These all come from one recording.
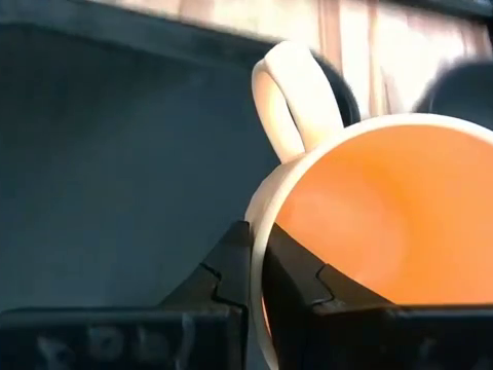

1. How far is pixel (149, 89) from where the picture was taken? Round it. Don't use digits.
Twenty-nine centimetres.
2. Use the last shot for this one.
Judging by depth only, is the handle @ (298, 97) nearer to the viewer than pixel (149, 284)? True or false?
True.
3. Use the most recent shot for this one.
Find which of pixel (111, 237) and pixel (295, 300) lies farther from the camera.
Pixel (111, 237).
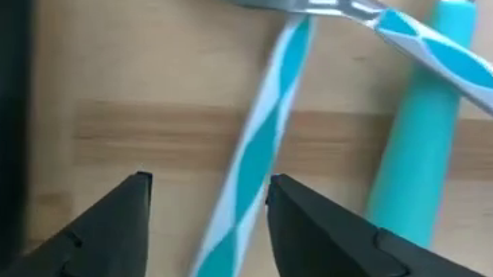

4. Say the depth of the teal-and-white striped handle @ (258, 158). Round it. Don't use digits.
Thirteen centimetres.
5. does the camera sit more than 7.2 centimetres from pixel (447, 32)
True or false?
True.
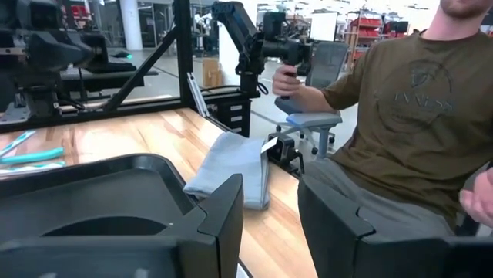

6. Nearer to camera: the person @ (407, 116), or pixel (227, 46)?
The person @ (407, 116).
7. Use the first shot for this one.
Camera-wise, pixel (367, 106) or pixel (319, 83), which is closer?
Pixel (319, 83).
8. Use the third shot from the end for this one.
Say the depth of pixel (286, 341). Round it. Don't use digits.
Eight centimetres.
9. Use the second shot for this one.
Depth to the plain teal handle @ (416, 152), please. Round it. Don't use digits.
Twelve centimetres.
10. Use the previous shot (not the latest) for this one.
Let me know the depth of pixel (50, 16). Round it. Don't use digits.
Eleven centimetres.
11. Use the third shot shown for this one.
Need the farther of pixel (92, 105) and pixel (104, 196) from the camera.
Pixel (92, 105).
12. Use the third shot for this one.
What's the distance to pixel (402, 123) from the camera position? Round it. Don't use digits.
Fifty-six centimetres.
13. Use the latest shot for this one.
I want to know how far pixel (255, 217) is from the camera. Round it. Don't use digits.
Thirty-three centimetres.
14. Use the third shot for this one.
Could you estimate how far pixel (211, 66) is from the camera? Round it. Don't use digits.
Three hundred seventy centimetres.
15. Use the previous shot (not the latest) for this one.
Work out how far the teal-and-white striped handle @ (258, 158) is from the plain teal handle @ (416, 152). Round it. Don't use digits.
Four centimetres.
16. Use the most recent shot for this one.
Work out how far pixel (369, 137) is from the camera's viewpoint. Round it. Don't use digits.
Sixty-three centimetres.
